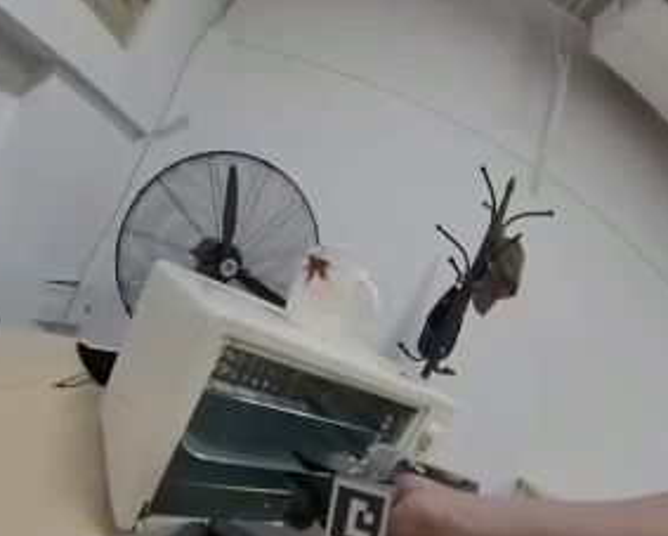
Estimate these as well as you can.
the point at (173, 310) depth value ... 32.7 cm
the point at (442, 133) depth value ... 181.6 cm
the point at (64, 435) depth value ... 34.4 cm
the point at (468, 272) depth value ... 130.7 cm
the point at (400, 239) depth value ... 173.7 cm
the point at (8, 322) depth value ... 100.1 cm
